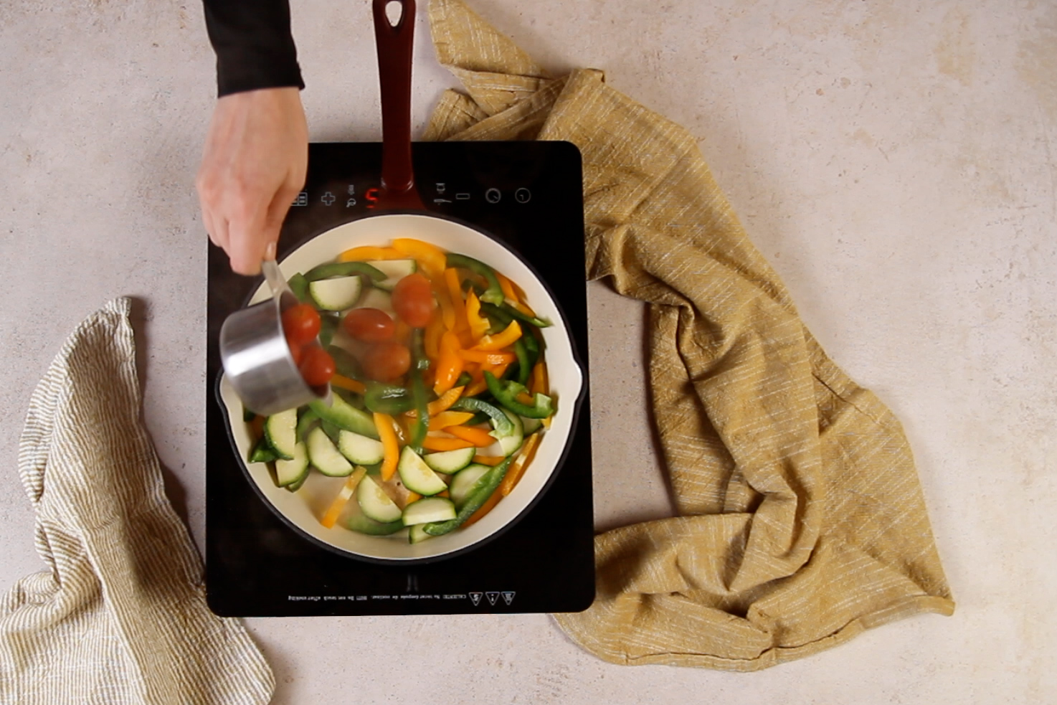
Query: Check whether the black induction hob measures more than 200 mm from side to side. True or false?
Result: true
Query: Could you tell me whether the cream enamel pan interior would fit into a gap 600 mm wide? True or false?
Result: true
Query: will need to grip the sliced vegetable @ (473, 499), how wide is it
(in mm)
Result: 14
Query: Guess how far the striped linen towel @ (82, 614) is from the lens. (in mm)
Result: 896
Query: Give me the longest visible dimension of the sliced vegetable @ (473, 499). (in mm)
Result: 78
